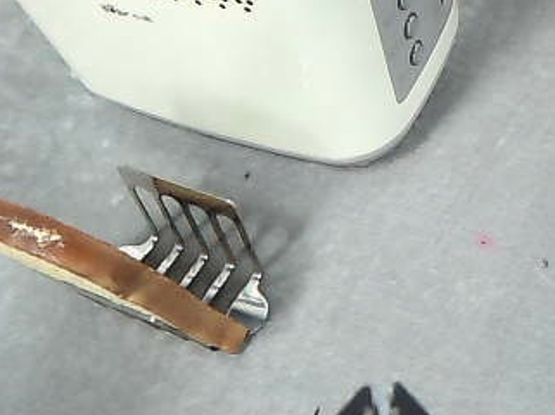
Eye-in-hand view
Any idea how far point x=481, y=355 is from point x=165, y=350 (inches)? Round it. Around 7 inches.
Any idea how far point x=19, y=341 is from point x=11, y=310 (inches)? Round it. Around 1 inch.
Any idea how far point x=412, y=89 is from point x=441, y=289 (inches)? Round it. Around 5 inches.
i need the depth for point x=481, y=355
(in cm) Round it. That's 39 centimetres.
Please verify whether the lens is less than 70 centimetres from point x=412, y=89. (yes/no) yes
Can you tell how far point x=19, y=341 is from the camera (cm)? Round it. Somewhere near 48 centimetres.
